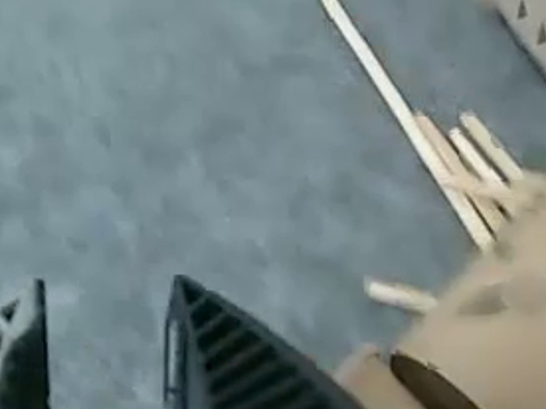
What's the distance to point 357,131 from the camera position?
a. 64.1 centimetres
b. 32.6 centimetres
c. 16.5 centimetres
b. 32.6 centimetres
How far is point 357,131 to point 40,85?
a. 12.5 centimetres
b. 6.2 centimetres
a. 12.5 centimetres
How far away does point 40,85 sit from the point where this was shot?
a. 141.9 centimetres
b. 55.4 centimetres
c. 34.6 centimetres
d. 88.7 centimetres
c. 34.6 centimetres
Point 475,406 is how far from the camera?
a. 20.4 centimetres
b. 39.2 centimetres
a. 20.4 centimetres
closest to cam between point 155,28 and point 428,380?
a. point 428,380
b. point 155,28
a. point 428,380
